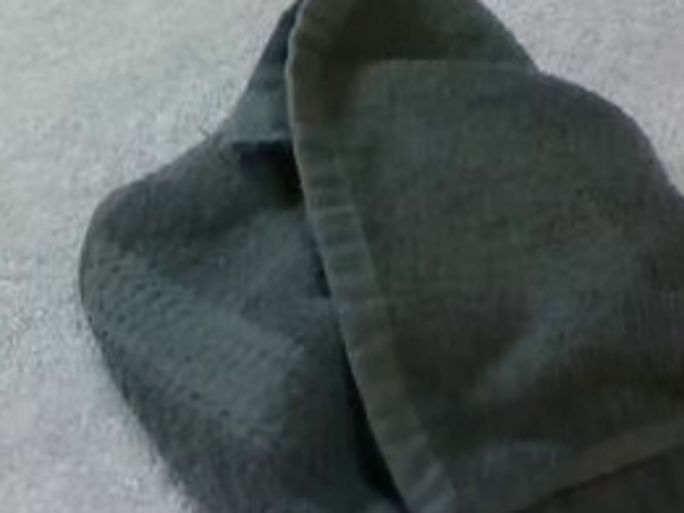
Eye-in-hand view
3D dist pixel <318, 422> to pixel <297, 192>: 7.3 cm.
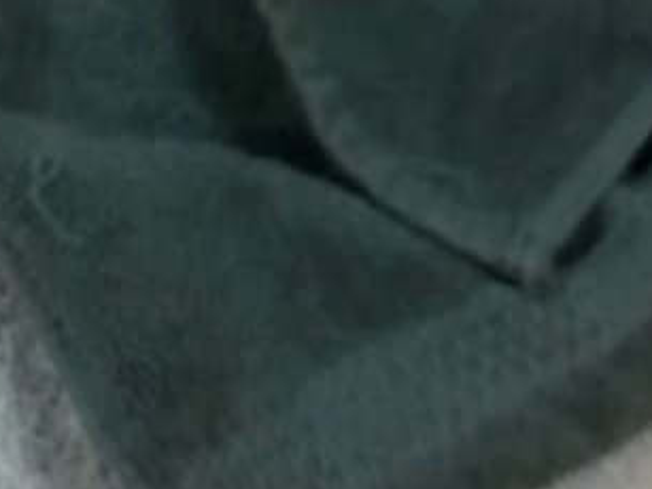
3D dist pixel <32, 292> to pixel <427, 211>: 8.4 cm.
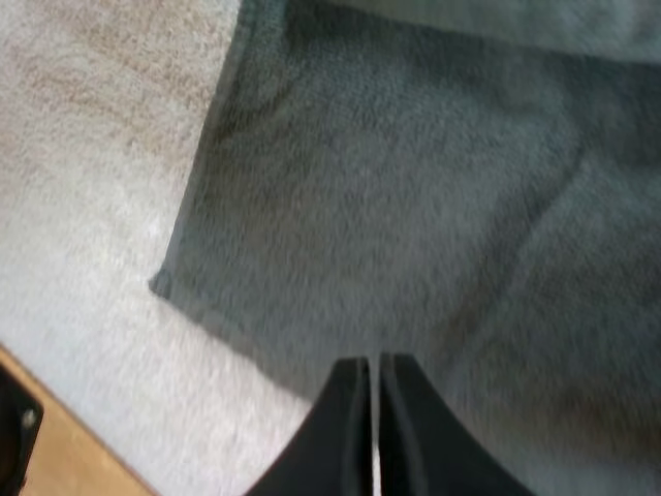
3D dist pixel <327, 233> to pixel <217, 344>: 7.6 cm.
